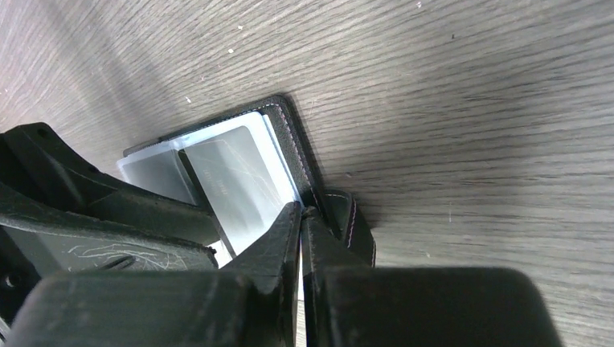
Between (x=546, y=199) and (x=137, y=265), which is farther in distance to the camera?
(x=137, y=265)

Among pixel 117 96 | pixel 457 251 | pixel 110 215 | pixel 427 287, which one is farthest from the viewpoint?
pixel 117 96

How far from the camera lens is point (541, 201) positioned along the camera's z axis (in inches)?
3.75

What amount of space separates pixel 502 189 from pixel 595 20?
1.82 inches

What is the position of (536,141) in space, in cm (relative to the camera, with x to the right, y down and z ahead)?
(6.0, -0.8, 9.0)

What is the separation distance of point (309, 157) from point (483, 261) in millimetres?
72

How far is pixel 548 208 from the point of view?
9.5cm

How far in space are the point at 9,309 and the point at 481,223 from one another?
18.2cm

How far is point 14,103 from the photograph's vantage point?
1.171 ft

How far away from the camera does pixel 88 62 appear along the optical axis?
0.22 m

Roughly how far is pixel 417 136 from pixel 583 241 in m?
0.05

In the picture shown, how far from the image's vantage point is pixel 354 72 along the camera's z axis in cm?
11.2

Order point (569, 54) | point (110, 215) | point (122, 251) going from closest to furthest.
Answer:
point (569, 54) < point (122, 251) < point (110, 215)

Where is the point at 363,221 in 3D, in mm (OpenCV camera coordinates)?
(22, 18, 134)

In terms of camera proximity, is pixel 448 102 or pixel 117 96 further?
pixel 117 96

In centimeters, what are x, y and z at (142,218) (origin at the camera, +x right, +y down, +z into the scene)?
(-8.7, 2.4, 18.4)

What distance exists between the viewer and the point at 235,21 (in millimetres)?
132

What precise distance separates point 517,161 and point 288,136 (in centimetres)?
7.8

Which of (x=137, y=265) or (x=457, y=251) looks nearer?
(x=457, y=251)

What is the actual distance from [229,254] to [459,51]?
0.16m

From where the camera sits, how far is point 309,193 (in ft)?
0.46

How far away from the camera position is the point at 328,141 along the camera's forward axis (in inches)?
5.16

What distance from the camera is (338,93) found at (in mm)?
119
